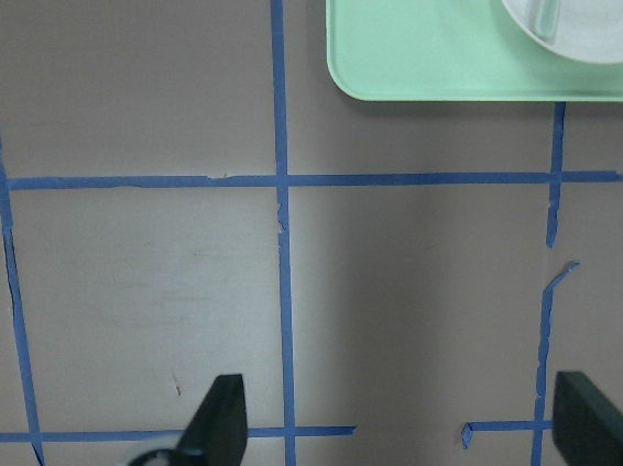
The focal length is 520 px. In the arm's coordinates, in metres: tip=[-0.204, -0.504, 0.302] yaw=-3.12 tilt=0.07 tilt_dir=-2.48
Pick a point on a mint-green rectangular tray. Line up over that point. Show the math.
Mint-green rectangular tray: at (394, 50)
Spot straight below the gripper: (363, 249)
Offset right in the picture ≈ 0.028 m
Offset up in the picture ≈ 0.166 m
Picture right, in the arm's axes = (cos(yaw), sin(yaw)) = (cos(-3.12), sin(-3.12)) = (-1.000, -0.022)
Picture up, in the arm's axes = (-sin(yaw), cos(yaw)) = (0.022, -1.000)
Move = offset right × picture right + offset up × picture up = 0.028 × (-1.000, -0.022) + 0.166 × (0.022, -1.000) = (-0.024, -0.167) m
New position = tip + move = (-0.204, -0.504) + (-0.024, -0.167) = (-0.228, -0.671) m
Length of the move = √((-0.024)² + (-0.167)²) = 0.169 m
Already lined up (within 0.02 m)? 0.169 ≥ 0.02, so no
